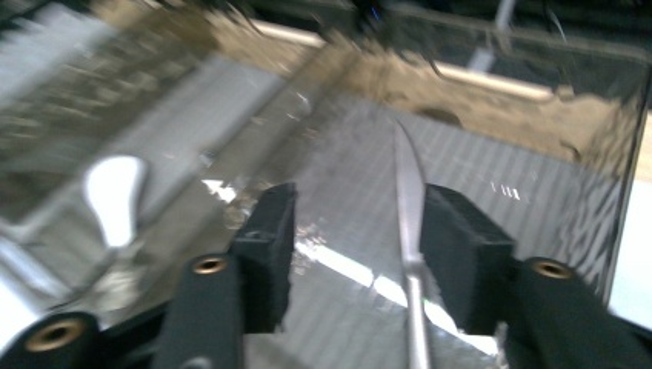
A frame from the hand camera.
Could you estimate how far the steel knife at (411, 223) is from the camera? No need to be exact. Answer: 22 cm
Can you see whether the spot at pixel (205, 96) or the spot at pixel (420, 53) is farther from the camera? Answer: The spot at pixel (205, 96)
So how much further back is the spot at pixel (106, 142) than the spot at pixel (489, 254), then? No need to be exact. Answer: 22 cm
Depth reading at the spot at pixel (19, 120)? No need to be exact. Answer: 23 cm
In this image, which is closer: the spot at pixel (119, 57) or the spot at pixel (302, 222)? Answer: The spot at pixel (302, 222)
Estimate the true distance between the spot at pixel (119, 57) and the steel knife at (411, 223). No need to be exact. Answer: 27 cm
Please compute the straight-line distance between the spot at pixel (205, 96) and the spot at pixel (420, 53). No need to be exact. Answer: 21 cm
